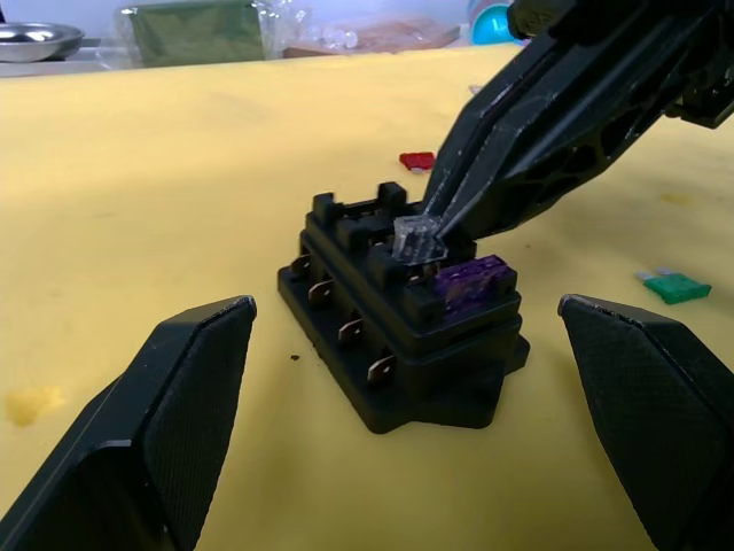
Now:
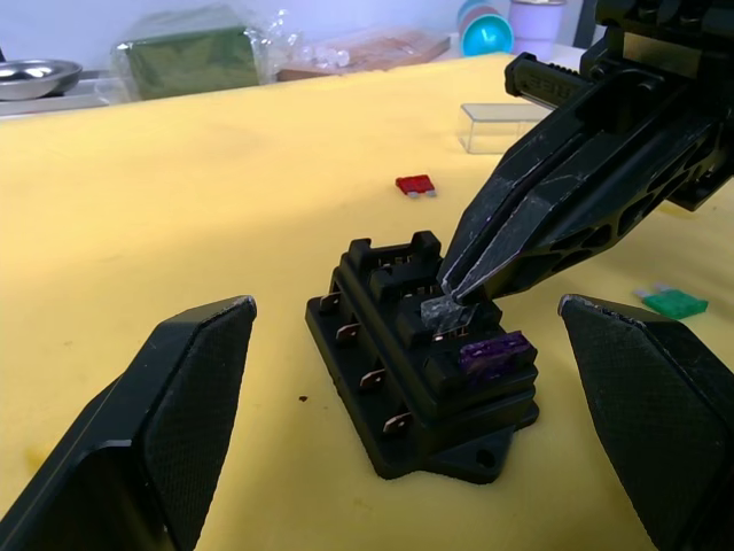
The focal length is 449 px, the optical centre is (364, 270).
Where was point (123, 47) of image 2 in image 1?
[127, 12]
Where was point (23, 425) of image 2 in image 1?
[4, 369]
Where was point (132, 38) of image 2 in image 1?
[137, 4]
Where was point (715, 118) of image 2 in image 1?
moved
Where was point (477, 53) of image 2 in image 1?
[487, 42]
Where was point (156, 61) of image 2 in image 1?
[161, 28]
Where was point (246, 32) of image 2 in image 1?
[253, 4]
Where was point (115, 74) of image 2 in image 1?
[118, 41]
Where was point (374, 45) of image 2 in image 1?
[383, 28]
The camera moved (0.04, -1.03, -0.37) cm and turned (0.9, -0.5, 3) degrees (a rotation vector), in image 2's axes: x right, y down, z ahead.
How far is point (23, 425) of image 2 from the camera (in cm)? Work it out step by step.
In image 1: (4, 369)
Lens distortion: small
With the camera's turn undone = (4, 369) rotated by (-0.9, 0.5, -3) degrees = (15, 394)
Shift in y = 394 - 425 = -31 px
Pixels from centre = 394 - 270 = 124 px
Depth = (focal length * move down - pixels from centre * move ahead) / shift = (449 * (-1.03) - 124 * (-0.37)) / (-31) = (-462.47 - (-45.88)) / (-31) = -416.59 / (-31) = 13.4 cm
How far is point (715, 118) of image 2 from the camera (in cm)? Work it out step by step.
In image 1: it moved, so can't triangulate
Depth by eye ~ 10.8 cm
